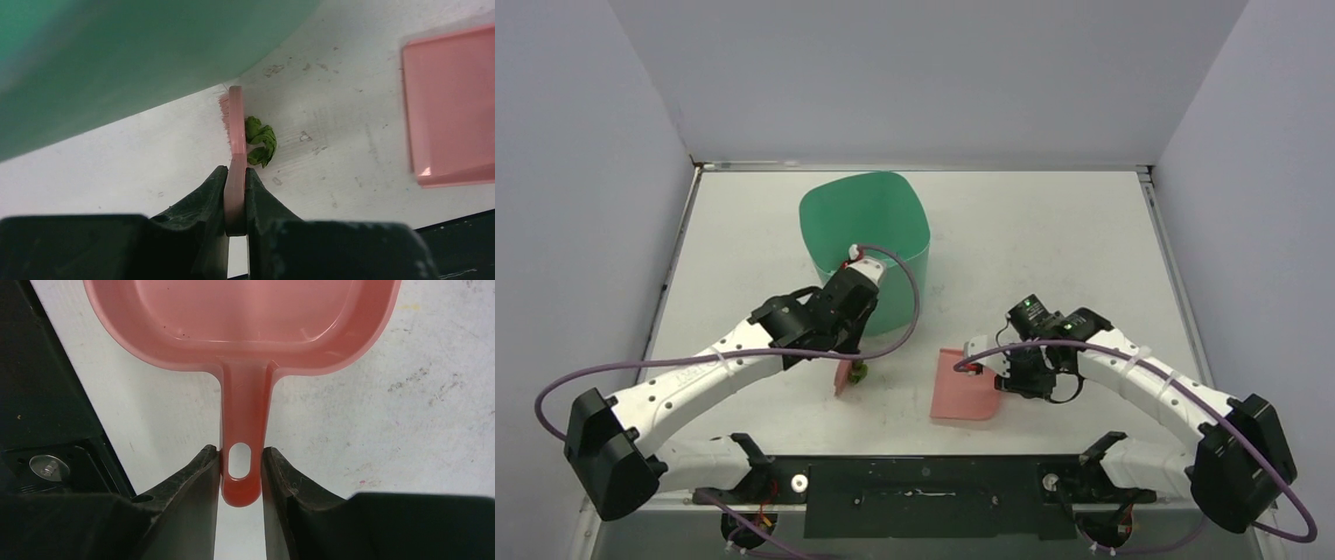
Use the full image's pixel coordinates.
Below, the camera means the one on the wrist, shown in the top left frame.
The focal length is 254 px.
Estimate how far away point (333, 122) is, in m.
0.268
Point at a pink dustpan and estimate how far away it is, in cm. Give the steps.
Pixel: (449, 105)
Edges: (448, 34), (448, 185)
Size in pixels = 185 - 34 = 151 px
Actual size ≈ 15.6 cm
Depth = focal length * actual size / size in pixels = 254 * 15.6 / 151 = 26.2 cm
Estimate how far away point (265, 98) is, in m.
0.269
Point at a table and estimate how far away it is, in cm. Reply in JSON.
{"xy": [145, 163], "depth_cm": 30.2}
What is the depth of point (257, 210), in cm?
8.3
